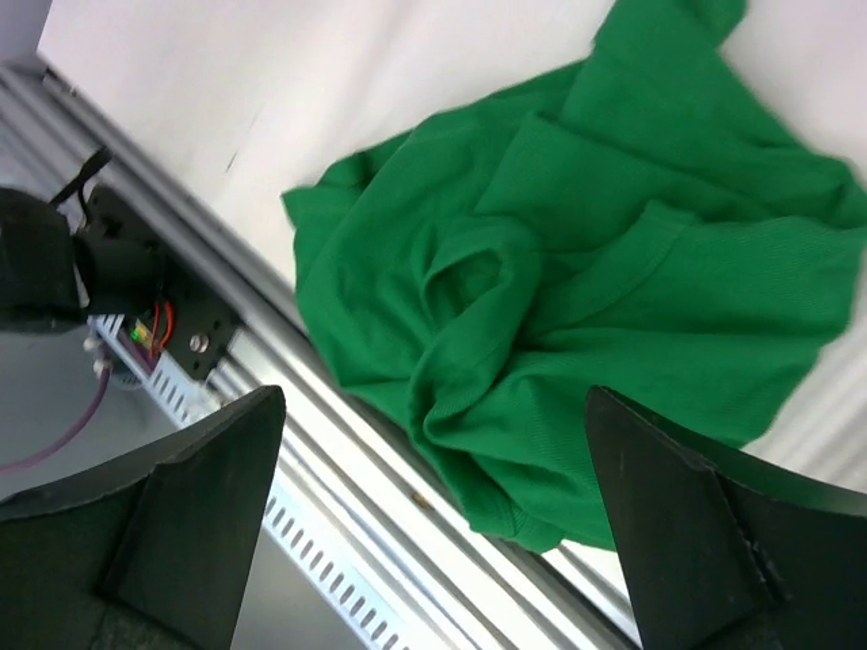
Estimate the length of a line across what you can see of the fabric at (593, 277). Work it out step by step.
Actual size ~ 26.1 cm
Opposite edges: (382, 411), (800, 147)
Size in the image = sqrt((800 - 382)**2 + (411 - 147)**2) = 494 px
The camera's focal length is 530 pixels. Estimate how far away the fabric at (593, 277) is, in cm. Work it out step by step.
Distance from the camera = focal length * actual size / size in the image = 530 * 26.1 / 494 = 28.0 cm
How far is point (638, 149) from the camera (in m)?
0.266
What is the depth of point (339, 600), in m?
0.379
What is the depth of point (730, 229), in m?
0.234
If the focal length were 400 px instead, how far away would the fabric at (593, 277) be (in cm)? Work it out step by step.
Distance from the camera = focal length * actual size / size in the image = 400 * 26.1 / 494 = 21.1 cm
